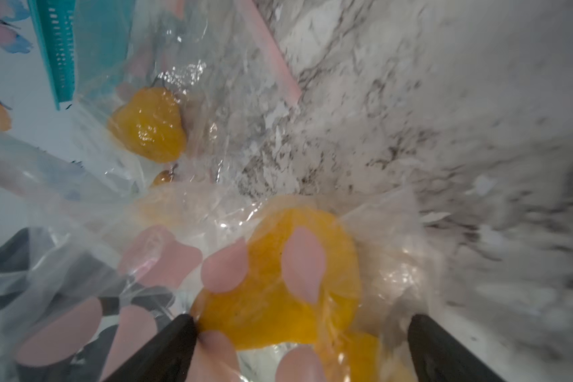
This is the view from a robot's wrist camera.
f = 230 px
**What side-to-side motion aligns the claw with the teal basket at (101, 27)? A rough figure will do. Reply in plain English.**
About 278 mm to the left.

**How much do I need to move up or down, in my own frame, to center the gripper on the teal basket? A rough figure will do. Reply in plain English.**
149 mm up relative to the gripper axis.

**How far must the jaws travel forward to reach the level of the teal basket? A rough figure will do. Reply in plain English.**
319 mm along the approach axis.

